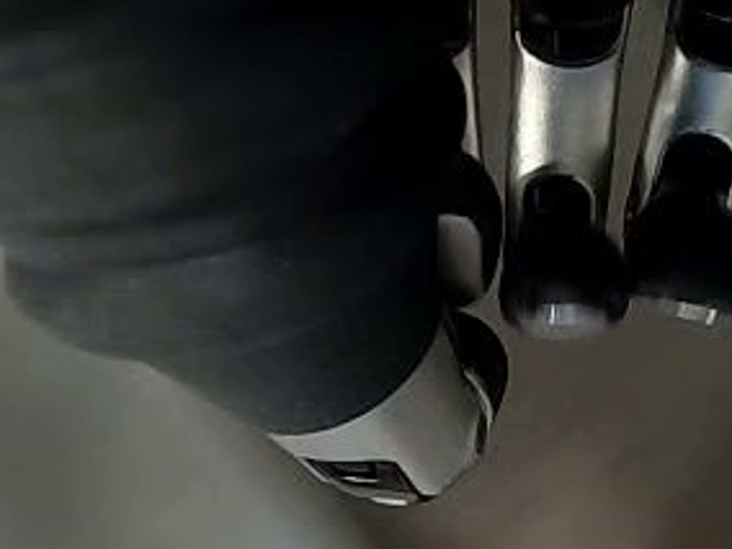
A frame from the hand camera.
Q: Let me know the depth of point column 431, row 405.
[A] 9.8 centimetres [B] 4.6 centimetres [C] 6.7 centimetres [D] 3.2 centimetres
A: A
Q: How far back from the lens is point column 287, row 287?
[A] 12.1 centimetres [B] 7.0 centimetres
A: B
Q: Point column 534, row 50 or point column 408, row 235, which one's closer?
[A] point column 534, row 50 [B] point column 408, row 235
A: B
Q: Find the difference in distance from the camera, point column 591, row 65 versus point column 109, row 346.
[A] 4.9 centimetres [B] 2.8 centimetres
A: A
Q: Camera distance of point column 222, row 76?
[A] 5.8 centimetres [B] 3.8 centimetres [C] 2.4 centimetres [D] 1.6 centimetres
A: A
Q: How far apart, point to point, are point column 408, row 235 and point column 109, row 346?
[A] 1.6 centimetres [B] 2.9 centimetres
A: B
